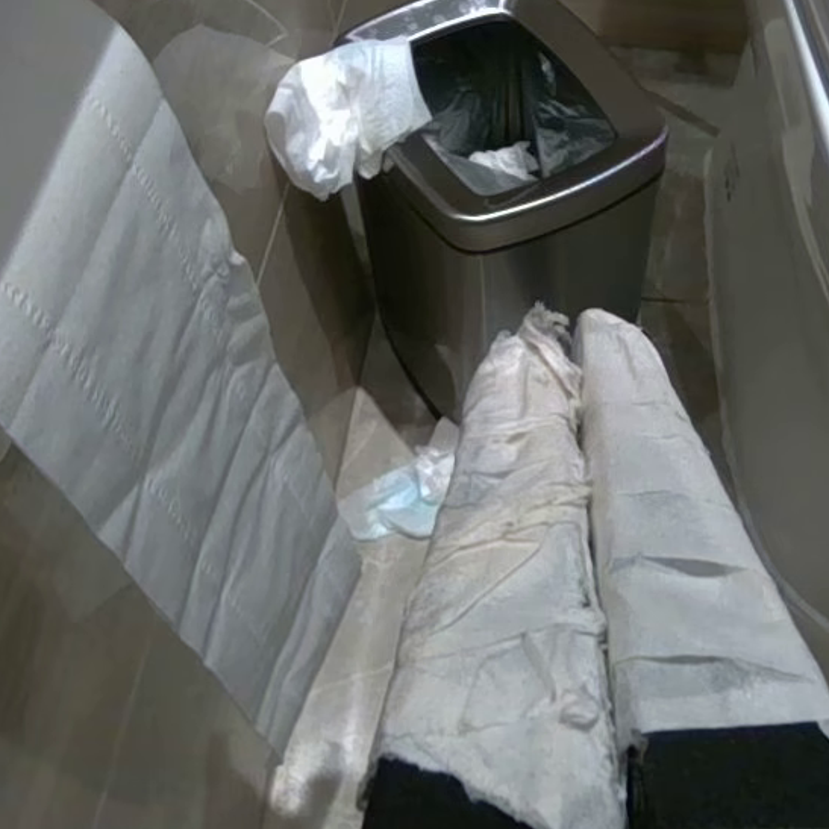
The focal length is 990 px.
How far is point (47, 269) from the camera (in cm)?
19.8
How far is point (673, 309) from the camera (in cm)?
91.8
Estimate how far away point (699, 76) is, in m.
1.126
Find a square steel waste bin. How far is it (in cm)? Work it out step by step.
Pixel: (481, 253)
Endpoints: (363, 223), (665, 154)
Apparent size = √((665 − 363)² + (223 − 154)²) = 310 px
Actual size ≈ 22.0 cm
Distance = focal length × actual size ÷ apparent size = 990 × 22.0 ÷ 310 = 70.3 cm
